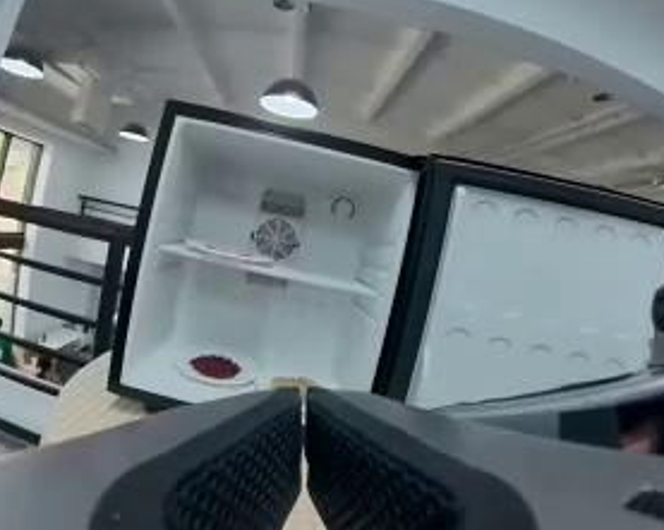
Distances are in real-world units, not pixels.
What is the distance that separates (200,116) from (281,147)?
13.2cm

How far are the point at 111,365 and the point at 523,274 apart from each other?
618 millimetres

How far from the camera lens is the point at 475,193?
19.13 inches

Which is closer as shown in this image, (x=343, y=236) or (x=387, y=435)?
(x=387, y=435)

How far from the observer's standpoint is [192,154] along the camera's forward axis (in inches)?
22.84

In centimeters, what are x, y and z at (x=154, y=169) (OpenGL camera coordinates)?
(-26.1, 13.7, -47.9)

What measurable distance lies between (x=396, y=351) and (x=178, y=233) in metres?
0.419

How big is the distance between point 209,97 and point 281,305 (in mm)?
4620

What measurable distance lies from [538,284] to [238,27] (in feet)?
12.973

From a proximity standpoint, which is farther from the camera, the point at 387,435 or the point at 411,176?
the point at 411,176

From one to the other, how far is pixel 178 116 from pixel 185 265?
1.054 feet

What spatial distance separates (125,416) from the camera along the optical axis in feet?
1.702

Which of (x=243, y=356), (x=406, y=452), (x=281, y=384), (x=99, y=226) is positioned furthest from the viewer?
(x=99, y=226)

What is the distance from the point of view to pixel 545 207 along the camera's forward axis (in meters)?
0.472

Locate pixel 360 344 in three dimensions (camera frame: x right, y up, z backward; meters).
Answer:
(0.050, -0.138, -0.635)

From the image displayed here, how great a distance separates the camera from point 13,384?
129.4 cm

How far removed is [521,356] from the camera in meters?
0.489

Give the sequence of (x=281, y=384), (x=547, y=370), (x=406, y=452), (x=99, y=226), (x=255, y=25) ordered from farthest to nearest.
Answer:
1. (x=255, y=25)
2. (x=99, y=226)
3. (x=281, y=384)
4. (x=547, y=370)
5. (x=406, y=452)

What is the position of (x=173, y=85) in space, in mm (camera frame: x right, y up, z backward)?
(-2114, 2383, -4168)

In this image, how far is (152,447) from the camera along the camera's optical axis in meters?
0.074

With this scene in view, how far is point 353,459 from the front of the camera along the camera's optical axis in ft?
0.305

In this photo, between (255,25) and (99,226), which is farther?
(255,25)

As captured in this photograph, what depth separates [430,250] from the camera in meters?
0.499
